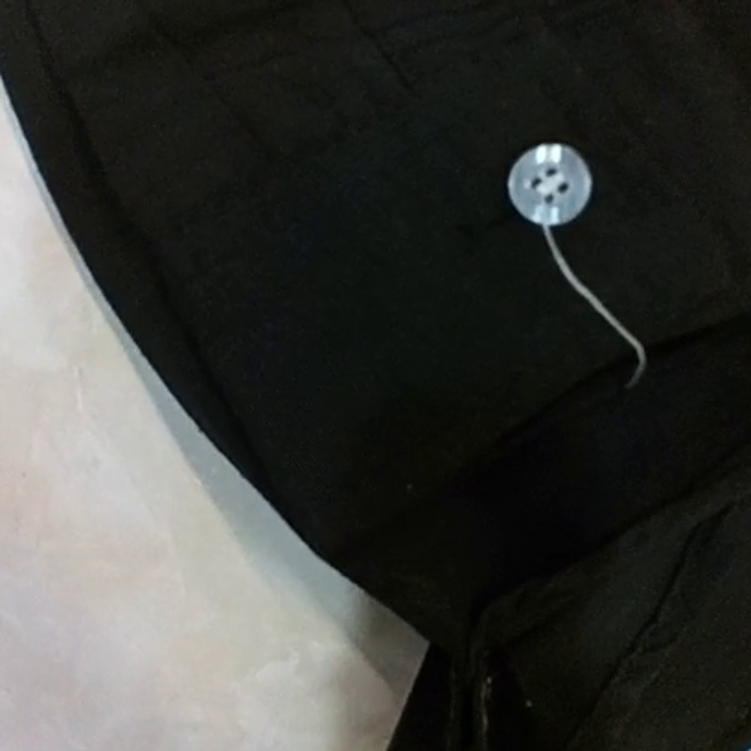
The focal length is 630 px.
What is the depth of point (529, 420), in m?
0.091
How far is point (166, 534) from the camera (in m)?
0.092
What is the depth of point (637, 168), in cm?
9.1
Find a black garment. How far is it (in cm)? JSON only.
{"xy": [278, 109], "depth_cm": 9.2}
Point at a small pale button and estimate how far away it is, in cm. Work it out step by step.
Position in the image: (549, 183)
Edge pixels: (508, 184), (591, 184)
Apparent size = 591 − 508 = 83 px
Physical size ≈ 1.2 cm
Distance = focal length × physical size ÷ apparent size = 630 × 1.2 ÷ 83 = 9.1 cm
